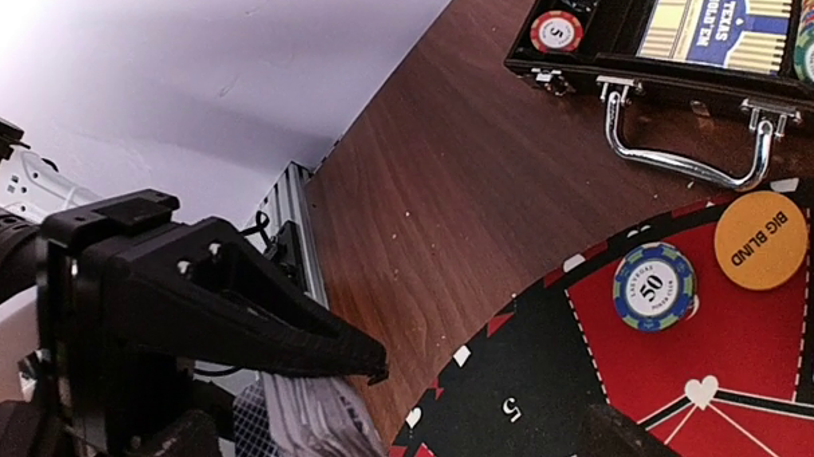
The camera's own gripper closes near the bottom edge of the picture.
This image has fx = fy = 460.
Question: distance from fingertips to the orange BIG BLIND disc?
Answer: 187mm

Question: Report the depth value at the case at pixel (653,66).
Answer: 212mm

Question: Relative to where the hand is now, is the case left or right?
Answer: right

